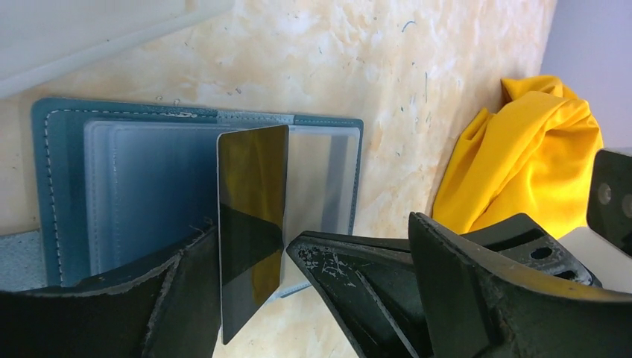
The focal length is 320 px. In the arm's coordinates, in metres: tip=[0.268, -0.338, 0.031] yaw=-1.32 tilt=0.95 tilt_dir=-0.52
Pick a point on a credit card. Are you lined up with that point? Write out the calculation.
Credit card: pixel (252, 209)
Where the gripper would land if lowered straight down: (287, 208)
Gap right in the image ≈ -0.028 m
Gap up in the image ≈ 0.008 m
Image right, in the arm's axes = (cos(yaw), sin(yaw)) = (cos(-1.32), sin(-1.32)) = (0.248, -0.969)
Image up, in the arm's axes = (-sin(yaw), cos(yaw)) = (0.969, 0.248)
Move = gap right · image right + gap up · image up = -0.028 · (0.248, -0.969) + 0.008 · (0.969, 0.248) = (0.001, 0.029) m
Goal = tip + move = (0.268, -0.338) + (0.001, 0.029) = (0.269, -0.309) m
Distance to move = √(0.001² + 0.029²) = 0.029 m
Lined up (within 0.02 m)? 0.029 ≥ 0.02, so no
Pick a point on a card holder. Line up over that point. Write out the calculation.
Card holder: pixel (63, 186)
Where the gripper would land if lowered straight down: (287, 208)
Gap right in the image ≈ -0.088 m
Gap up in the image ≈ 0.027 m
Image right, in the arm's axes = (cos(yaw), sin(yaw)) = (cos(-1.32), sin(-1.32)) = (0.248, -0.969)
Image up, in the arm's axes = (-sin(yaw), cos(yaw)) = (0.969, 0.248)
Move = gap right · image right + gap up · image up = -0.088 · (0.248, -0.969) + 0.027 · (0.969, 0.248) = (0.004, 0.092) m
Goal = tip + move = (0.268, -0.338) + (0.004, 0.092) = (0.272, -0.246) m
Distance to move = √(0.004² + 0.092²) = 0.092 m
Lined up to begin with (within 0.02 m)? 0.092 ≥ 0.02, so no
